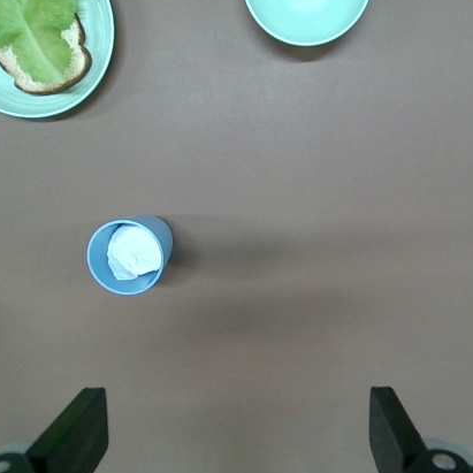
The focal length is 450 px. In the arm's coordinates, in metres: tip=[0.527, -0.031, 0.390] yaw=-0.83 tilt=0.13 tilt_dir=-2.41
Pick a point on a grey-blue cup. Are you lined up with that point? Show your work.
Grey-blue cup: at (97, 254)
Going straight down, the gripper lands at: (260, 210)
Offset right in the picture ~ -0.172 m
Offset up in the picture ~ -0.030 m
Picture right, in the arm's axes = (cos(yaw), sin(yaw)) = (cos(-0.83), sin(-0.83)) = (0.675, -0.738)
Picture up, in the arm's axes = (-sin(yaw), cos(yaw)) = (0.738, 0.675)
Move = offset right * picture right + offset up * picture up = -0.172 * (0.675, -0.738) + (-0.030) * (0.738, 0.675) = (-0.138, 0.107) m
New position = tip + move = (0.527, -0.031) + (-0.138, 0.107) = (0.389, 0.076) m
Distance to move = sqrt((-0.138)**2 + 0.107**2) = 0.175 m
Lined up (within 0.02 m)? 0.175 >= 0.02, so no
